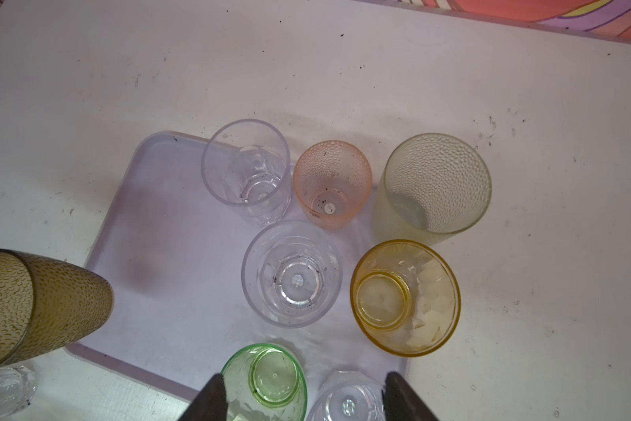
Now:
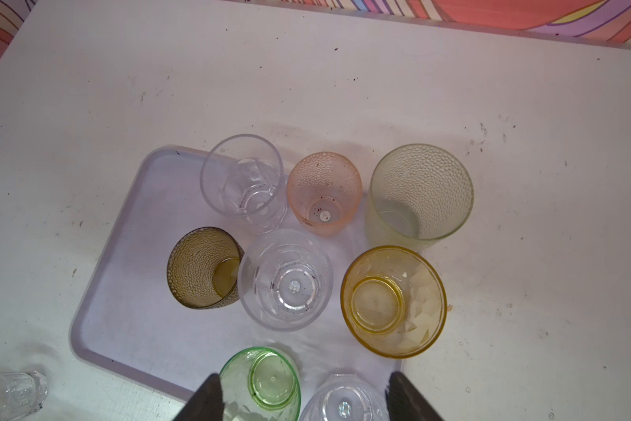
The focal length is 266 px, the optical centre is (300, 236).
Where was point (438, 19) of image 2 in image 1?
[447, 7]
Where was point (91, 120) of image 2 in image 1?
[82, 103]
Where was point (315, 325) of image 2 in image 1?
[321, 321]
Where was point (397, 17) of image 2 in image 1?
[405, 4]
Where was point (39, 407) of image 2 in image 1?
[27, 403]
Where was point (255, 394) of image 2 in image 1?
[255, 391]
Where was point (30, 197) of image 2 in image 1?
[16, 182]
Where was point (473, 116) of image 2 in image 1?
[482, 109]
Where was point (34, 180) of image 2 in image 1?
[20, 165]
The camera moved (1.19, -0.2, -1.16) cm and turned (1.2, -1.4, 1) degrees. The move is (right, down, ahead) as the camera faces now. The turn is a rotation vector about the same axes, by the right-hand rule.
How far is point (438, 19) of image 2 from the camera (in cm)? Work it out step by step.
Match in image 1: (447, 7)
Lens distortion: small, but non-square pixels can throw off triangulation
Estimated depth ~ 41.8 cm
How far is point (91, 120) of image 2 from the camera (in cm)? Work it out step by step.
Match in image 1: (82, 103)
Lens distortion: small, but non-square pixels can throw off triangulation
Estimated depth ~ 41.5 cm
